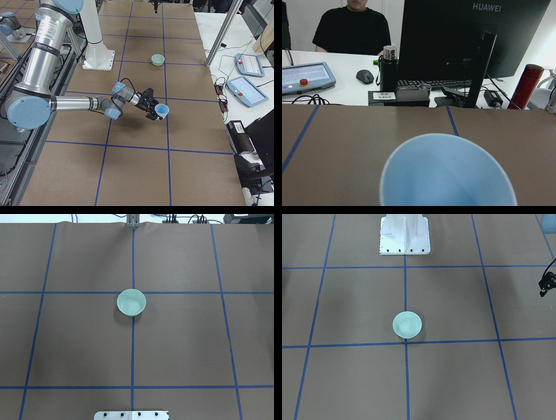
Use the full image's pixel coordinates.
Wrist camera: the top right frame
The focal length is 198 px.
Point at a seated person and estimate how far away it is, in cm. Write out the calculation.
Pixel: (352, 27)
Edges: (318, 24), (388, 29)
Apparent span = sqrt((388 - 318)^2 + (29 - 24)^2) = 70 px
True span: about 49.5 cm
Depth = focal length * true span / apparent span = 198 * 49.5 / 70 = 140.0 cm
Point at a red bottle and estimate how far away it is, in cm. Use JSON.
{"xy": [525, 88], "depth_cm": 73.4}
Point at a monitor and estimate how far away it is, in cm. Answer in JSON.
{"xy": [470, 38], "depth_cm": 66.5}
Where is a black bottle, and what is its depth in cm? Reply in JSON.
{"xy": [388, 69], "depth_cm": 70.7}
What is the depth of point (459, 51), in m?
0.683
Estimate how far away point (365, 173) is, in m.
0.405
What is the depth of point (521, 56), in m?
0.793
